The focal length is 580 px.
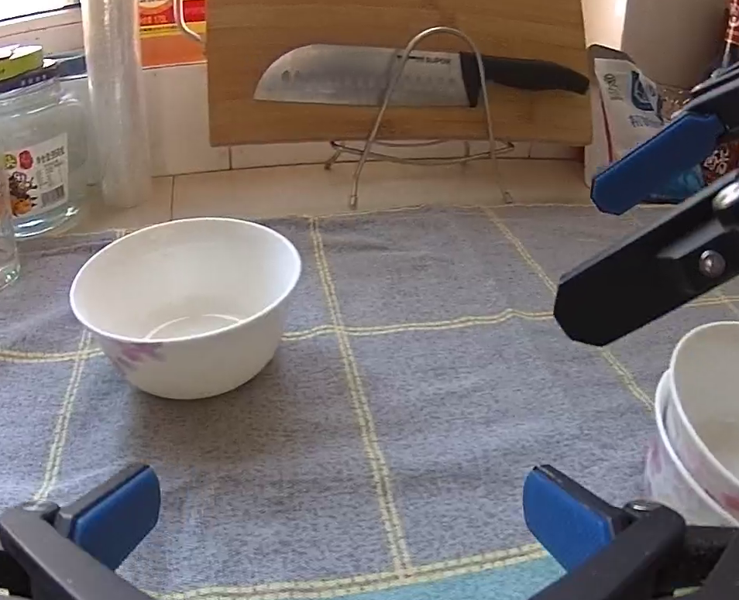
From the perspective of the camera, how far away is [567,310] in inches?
4.84

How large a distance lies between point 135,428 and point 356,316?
0.476ft

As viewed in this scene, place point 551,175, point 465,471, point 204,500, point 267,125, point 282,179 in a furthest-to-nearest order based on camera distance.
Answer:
point 551,175 → point 282,179 → point 267,125 → point 465,471 → point 204,500

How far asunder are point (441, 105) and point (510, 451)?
0.32 m

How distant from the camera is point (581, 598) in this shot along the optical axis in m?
0.07

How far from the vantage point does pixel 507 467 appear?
244 mm

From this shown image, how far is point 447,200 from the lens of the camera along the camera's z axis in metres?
0.49

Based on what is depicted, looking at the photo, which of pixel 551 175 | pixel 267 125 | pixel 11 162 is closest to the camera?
pixel 11 162

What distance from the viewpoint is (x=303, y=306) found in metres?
0.34

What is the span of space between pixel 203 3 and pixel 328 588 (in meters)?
0.47

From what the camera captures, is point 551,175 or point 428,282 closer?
point 428,282

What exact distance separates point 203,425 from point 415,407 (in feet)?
0.33

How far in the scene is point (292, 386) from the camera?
28.0 cm

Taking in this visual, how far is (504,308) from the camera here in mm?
349

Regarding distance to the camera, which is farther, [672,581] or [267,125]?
[267,125]

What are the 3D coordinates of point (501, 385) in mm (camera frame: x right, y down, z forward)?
(69, 44, 292)

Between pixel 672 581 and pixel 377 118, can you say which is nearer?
pixel 672 581

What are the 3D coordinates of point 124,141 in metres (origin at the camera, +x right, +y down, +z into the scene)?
(-0.200, -0.134, 0.434)

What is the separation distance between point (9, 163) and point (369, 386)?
31.4cm

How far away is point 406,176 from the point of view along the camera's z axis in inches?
21.05

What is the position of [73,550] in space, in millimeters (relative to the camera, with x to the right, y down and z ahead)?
(-45, 38, 75)

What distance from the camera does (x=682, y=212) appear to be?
10.2 cm

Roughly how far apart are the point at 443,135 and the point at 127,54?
0.27 meters
